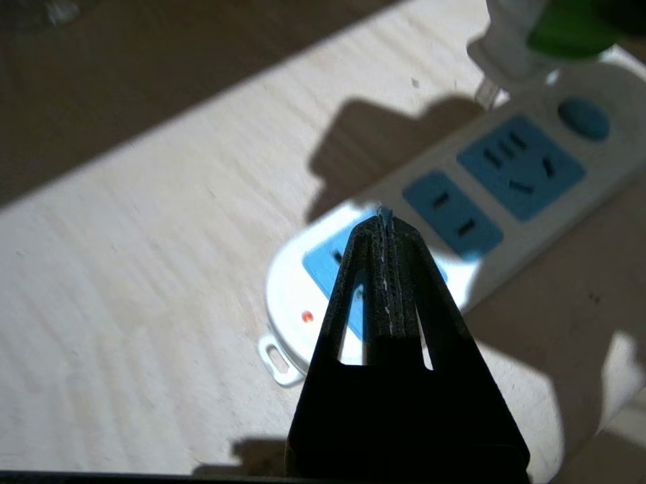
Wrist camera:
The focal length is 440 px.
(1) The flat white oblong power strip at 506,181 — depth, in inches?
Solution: 6 inches.
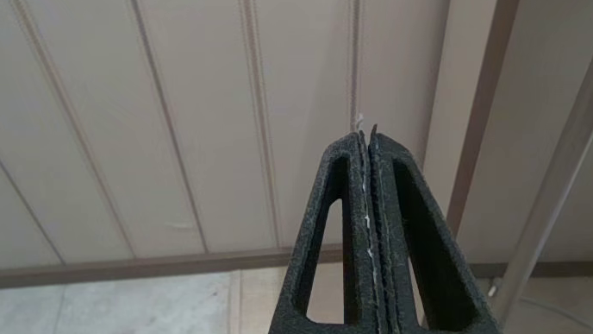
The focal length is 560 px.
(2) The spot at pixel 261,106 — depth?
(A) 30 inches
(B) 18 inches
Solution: (A)
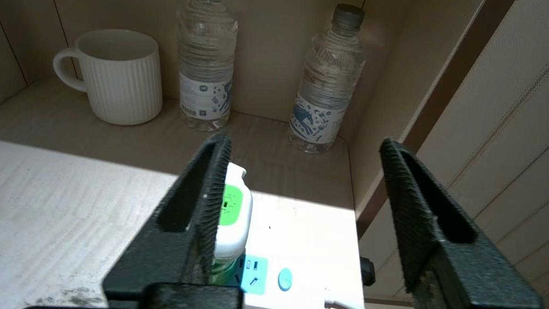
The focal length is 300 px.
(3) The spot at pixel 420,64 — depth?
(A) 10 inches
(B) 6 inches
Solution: (A)
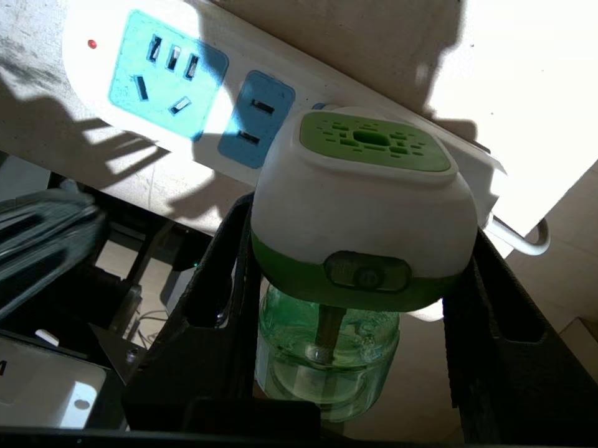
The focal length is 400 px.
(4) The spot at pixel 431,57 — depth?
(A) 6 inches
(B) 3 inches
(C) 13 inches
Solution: (A)
